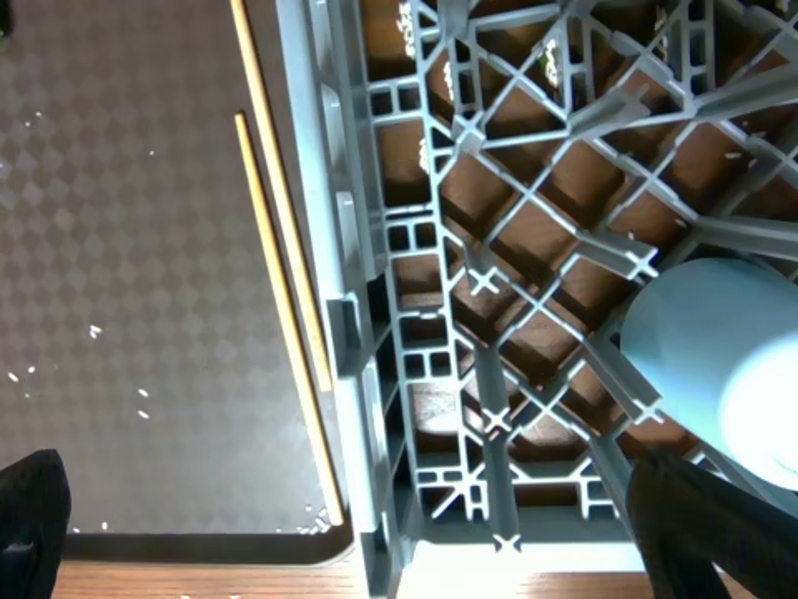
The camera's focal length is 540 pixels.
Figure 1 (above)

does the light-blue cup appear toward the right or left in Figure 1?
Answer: right
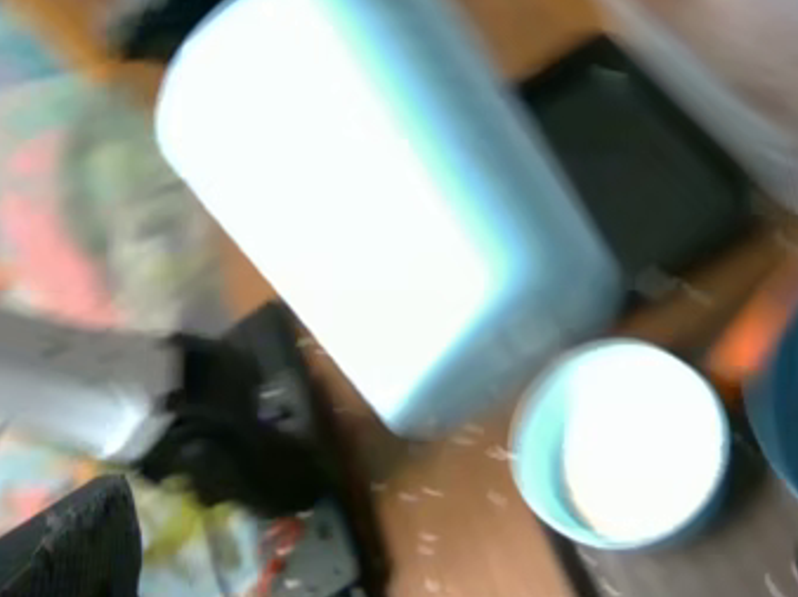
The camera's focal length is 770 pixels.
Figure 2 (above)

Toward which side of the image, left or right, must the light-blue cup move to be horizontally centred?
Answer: left
